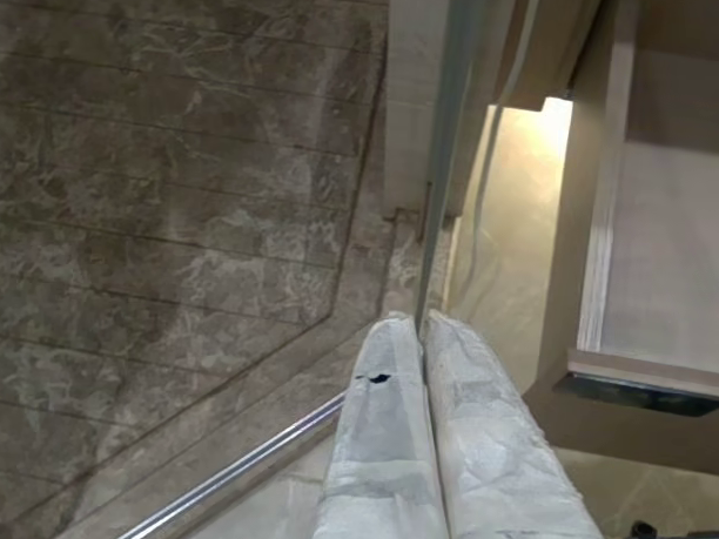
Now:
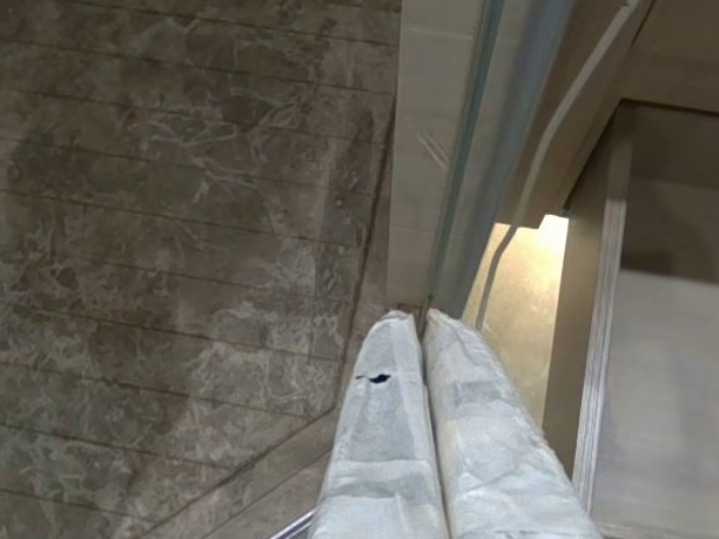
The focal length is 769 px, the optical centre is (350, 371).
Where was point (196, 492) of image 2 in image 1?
[187, 400]
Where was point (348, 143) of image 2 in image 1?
[344, 54]
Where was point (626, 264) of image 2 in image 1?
[633, 136]
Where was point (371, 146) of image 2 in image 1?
[369, 56]
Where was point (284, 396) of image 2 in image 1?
[279, 303]
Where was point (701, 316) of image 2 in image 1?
[713, 188]
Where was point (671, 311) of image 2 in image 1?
[680, 183]
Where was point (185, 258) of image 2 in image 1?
[176, 168]
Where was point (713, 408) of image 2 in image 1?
out of view
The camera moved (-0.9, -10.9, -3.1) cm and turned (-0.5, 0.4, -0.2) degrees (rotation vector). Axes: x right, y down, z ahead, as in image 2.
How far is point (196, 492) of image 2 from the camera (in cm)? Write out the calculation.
Same point in image 1: (187, 400)
Lens distortion: small
Without the rotation = (187, 400) rotated by (0.5, -0.4, 0.2) degrees = (181, 393)
Shift in y = 393 - 492 = -99 px
Pixels from centre = 393 - 371 = 22 px
Depth = (focal length · move down - pixels from centre · move ahead) / shift = (769 · (-10.9) - 22 · (-3.1)) / (-99) = (-8382.1 - (-68.2)) / (-99) = -8313.9 / (-99) = 84.0 cm
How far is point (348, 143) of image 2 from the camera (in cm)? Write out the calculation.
Same point in image 1: (344, 54)
Lens distortion: small
Without the rotation = (344, 54) rotated by (0.5, -0.4, 0.2) degrees = (340, 46)
Shift in y = 46 - 143 = -97 px
Pixels from centre = 46 - 371 = -325 px
Depth = (focal length · move down - pixels from centre · move ahead) / shift = (769 · (-10.9) - (-325) · (-3.1)) / (-97) = (-8382.1 - 1007.5) / (-97) = -9389.6 / (-97) = 96.8 cm
